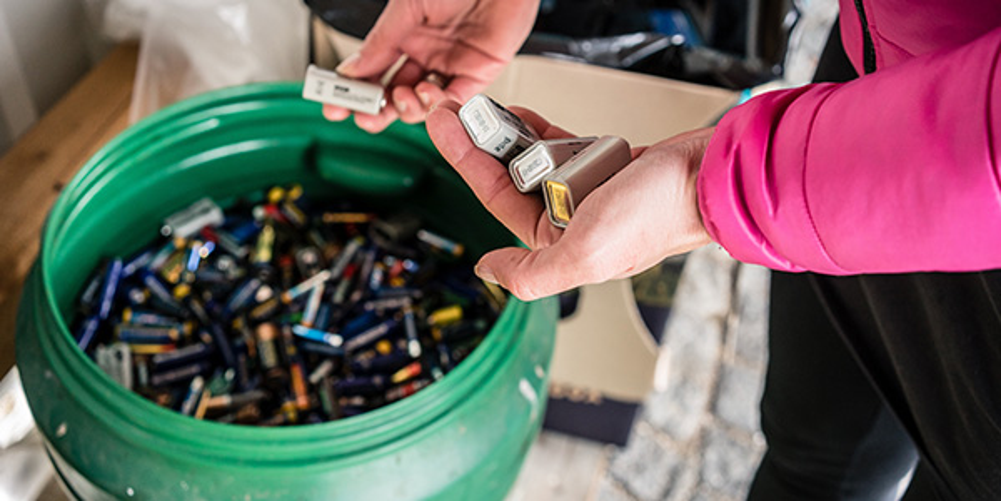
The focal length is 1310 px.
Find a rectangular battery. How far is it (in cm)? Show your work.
Position in the image: (583, 176)
Edges: (546, 211), (623, 139)
Apparent size = √((623 - 546)² + (211 - 139)²) = 105 px
Actual size ≈ 4.6 cm
Depth = focal length · actual size / apparent size = 1310 · 4.6 / 105 = 57.4 cm
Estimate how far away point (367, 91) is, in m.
0.694
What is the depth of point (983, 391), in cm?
55.6
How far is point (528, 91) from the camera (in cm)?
84.3
